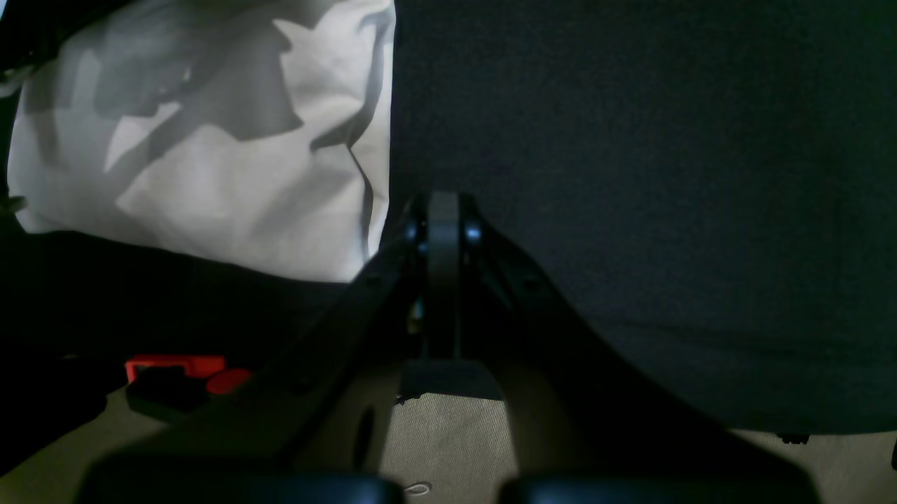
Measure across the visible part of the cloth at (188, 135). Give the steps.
Real size ≈ 20.1 cm
Endpoints: (13, 130), (388, 141)
Size in pixels = sqrt((388 - 13)^2 + (141 - 130)^2) = 375 px
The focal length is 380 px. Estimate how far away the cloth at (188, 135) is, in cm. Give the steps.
Distance = focal length * real size / size in pixels = 380 * 20.1 / 375 = 20.4 cm
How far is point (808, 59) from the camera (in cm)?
17.0
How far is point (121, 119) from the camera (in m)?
0.20
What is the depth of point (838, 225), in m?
0.19
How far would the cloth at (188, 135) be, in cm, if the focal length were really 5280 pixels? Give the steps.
Distance = focal length * real size / size in pixels = 5280 * 20.1 / 375 = 283.0 cm
